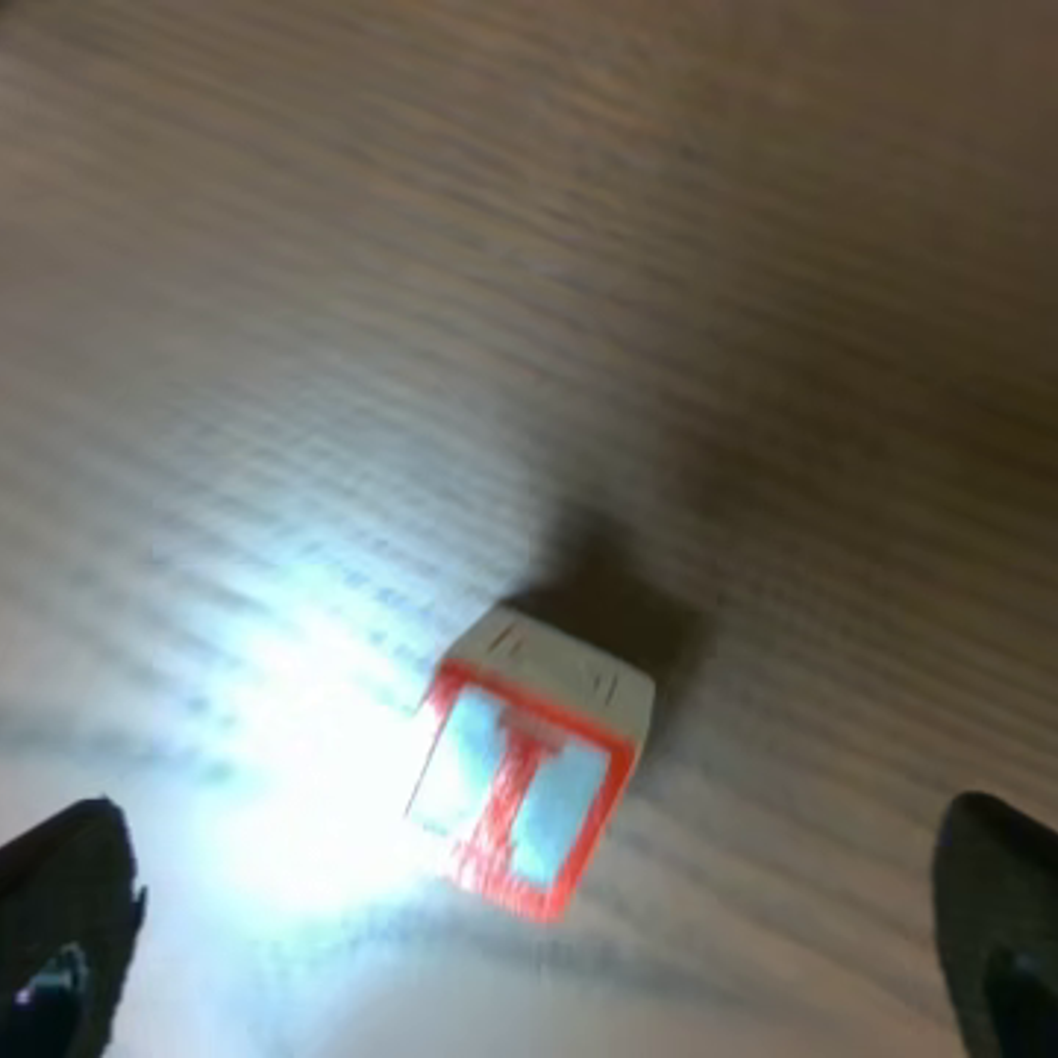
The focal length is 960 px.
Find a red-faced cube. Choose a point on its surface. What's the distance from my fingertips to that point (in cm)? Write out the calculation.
Where the fingertips would meet: at (518, 875), depth ≈ 9.5 cm
Red-faced cube: at (539, 703), depth ≈ 12.6 cm
Ahead = object depth - fingertip depth = 12.6 - 9.5 = 3.1 cm
Right of the fingertips ≈ 0.3 cm
Down from the fingertips ≈ -1.1 cm
Total distance = √(ahead² + right² + down²) = √(3.1² + 0.3² + (-1.1)²) = 3.3 cm
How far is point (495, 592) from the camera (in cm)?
15.7
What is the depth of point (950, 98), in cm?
13.5
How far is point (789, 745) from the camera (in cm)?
15.1
